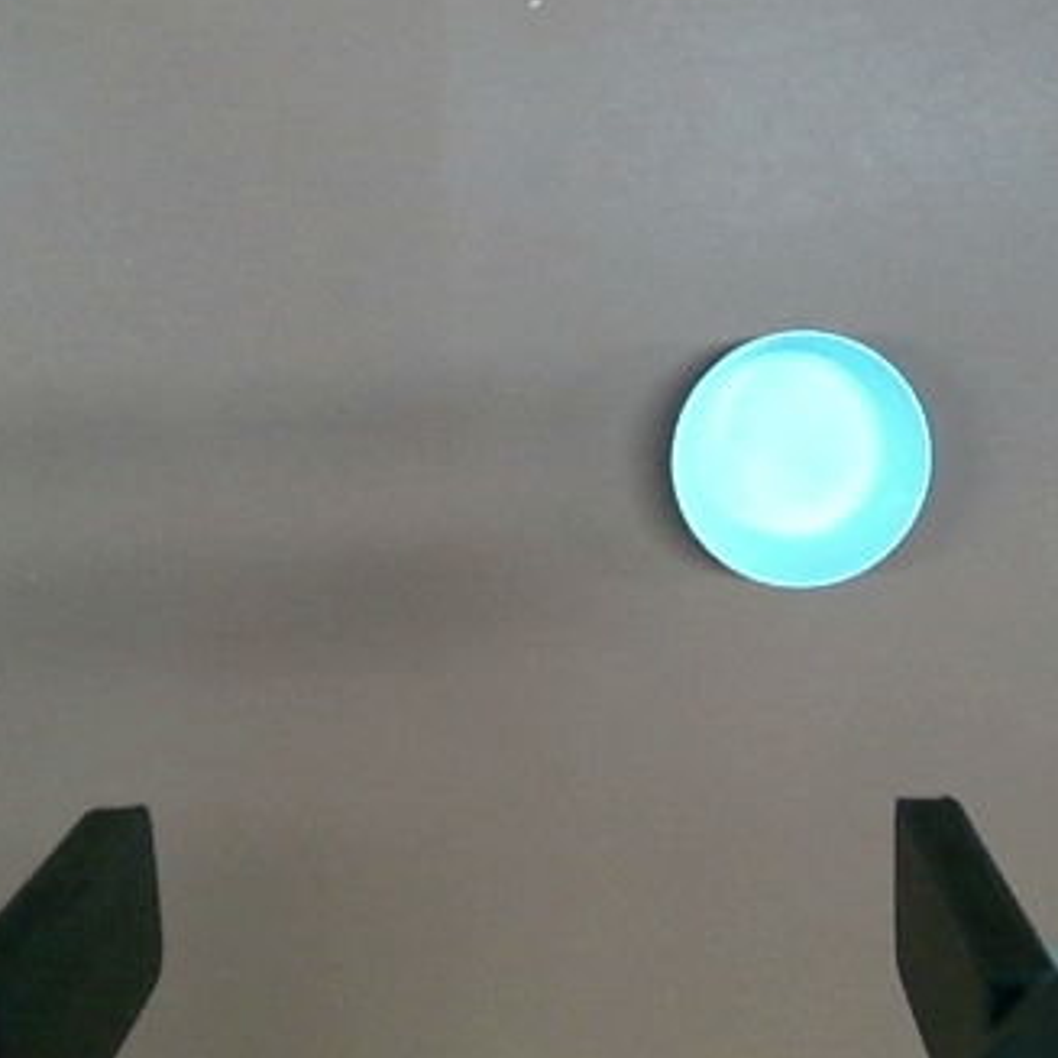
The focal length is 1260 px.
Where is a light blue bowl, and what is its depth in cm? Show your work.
Location: (800, 435)
Edge pixels: (674, 459), (930, 459)
Size in pixels = 930 - 674 = 256 px
Real size ≈ 12.0 cm
Depth = focal length · real size / size in pixels = 1260 · 12.0 / 256 = 59.1 cm
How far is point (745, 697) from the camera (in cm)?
63.1
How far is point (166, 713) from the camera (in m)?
0.631
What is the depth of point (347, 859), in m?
0.638
